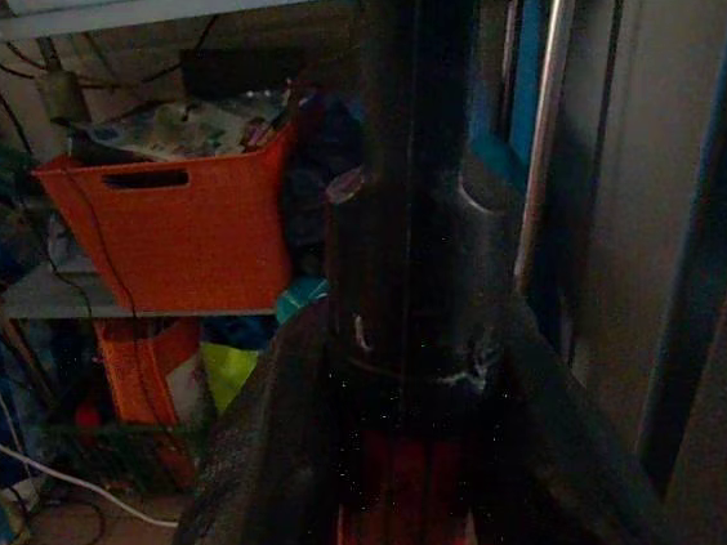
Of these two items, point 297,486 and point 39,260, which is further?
point 39,260

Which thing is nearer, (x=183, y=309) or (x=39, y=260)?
(x=183, y=309)

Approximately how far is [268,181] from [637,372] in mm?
405

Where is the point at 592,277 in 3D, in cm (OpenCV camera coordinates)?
(25.5, 0.6, 57.0)

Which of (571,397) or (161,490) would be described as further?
(161,490)

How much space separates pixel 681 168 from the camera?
0.352m

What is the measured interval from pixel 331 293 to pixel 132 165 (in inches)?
21.79

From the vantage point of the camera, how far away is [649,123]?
15.88 inches

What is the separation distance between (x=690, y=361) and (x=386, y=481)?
14.63 inches

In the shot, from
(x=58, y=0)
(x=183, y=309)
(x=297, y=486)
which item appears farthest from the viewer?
(x=183, y=309)

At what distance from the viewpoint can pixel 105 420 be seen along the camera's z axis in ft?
2.725

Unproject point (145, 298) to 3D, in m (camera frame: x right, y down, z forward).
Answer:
(-0.282, 0.033, 0.662)

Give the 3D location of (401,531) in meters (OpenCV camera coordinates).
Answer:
(0.006, 0.038, 0.075)

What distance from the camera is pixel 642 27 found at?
40.8cm

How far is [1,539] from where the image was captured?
0.873 meters

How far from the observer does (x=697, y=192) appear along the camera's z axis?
33.1 cm

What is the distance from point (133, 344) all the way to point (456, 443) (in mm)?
732

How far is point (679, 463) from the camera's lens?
39.3 cm

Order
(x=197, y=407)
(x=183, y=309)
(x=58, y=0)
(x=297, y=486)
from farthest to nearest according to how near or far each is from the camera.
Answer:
(x=197, y=407) > (x=183, y=309) > (x=58, y=0) > (x=297, y=486)

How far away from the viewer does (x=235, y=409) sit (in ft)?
0.210

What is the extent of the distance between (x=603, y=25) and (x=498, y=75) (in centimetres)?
33.8

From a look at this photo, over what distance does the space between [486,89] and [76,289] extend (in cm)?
70.6

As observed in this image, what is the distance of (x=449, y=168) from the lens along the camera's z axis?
5.5 cm
